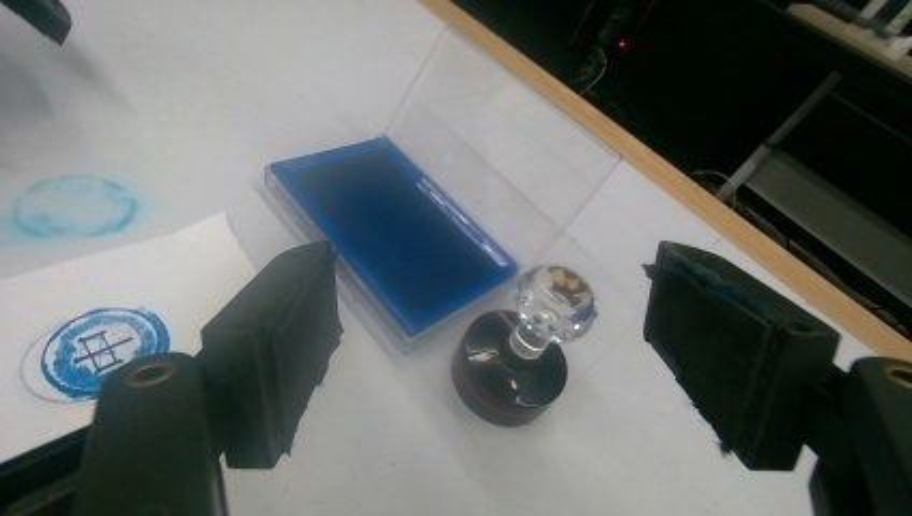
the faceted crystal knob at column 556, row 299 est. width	1.2 in
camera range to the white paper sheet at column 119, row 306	8.0 in
